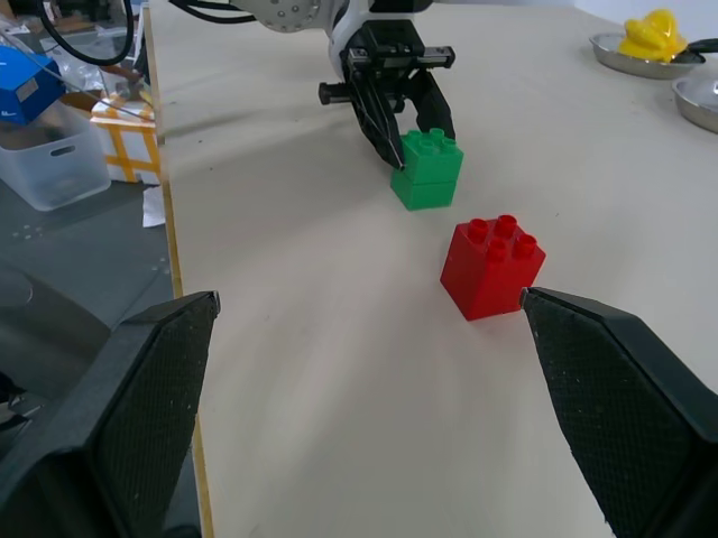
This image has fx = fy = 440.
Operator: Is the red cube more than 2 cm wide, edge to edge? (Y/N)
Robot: Y
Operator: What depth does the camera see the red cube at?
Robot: 19.4 cm
